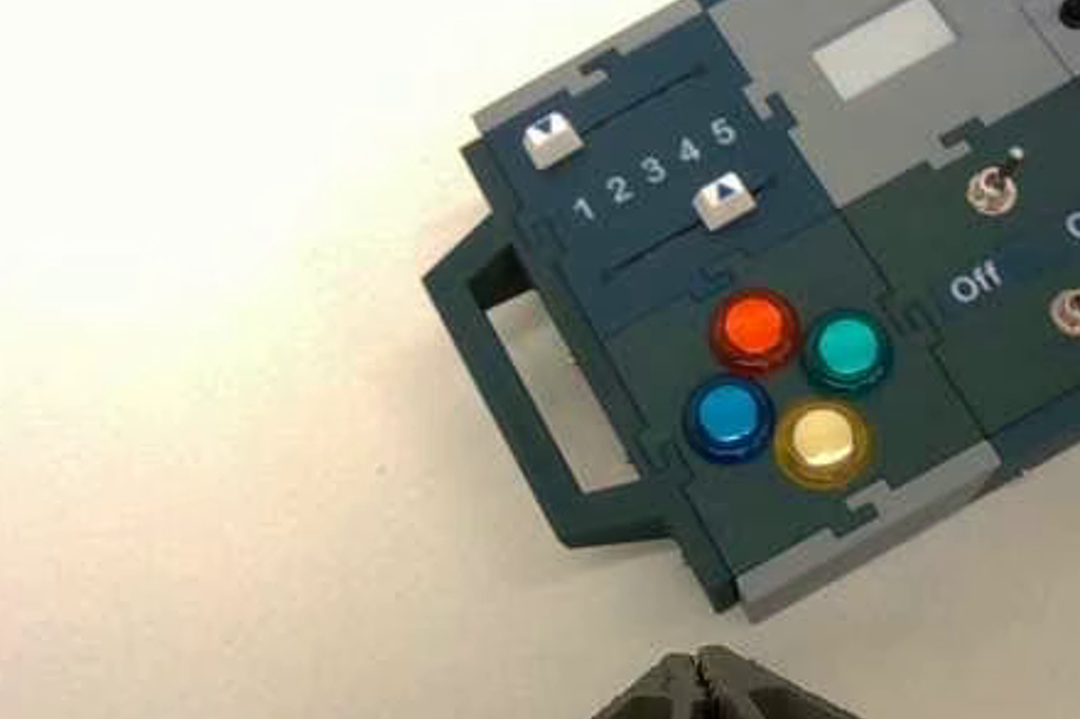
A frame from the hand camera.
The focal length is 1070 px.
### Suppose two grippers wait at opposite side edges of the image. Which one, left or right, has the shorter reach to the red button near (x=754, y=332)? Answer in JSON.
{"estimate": "right"}

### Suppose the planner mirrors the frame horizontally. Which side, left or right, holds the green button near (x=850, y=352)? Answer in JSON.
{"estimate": "left"}

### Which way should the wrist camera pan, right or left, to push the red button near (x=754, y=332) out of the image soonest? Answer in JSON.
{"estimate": "left"}

